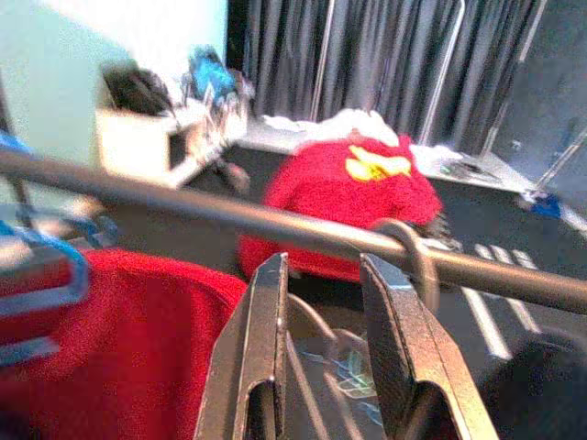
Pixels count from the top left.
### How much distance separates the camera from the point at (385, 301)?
roughly 0.084 m

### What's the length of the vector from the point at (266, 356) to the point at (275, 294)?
roughly 0.017 m

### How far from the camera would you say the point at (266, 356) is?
roughly 0.071 m

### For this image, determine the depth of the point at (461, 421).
roughly 0.064 m

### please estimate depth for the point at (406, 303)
roughly 0.082 m

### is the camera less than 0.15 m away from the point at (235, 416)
yes

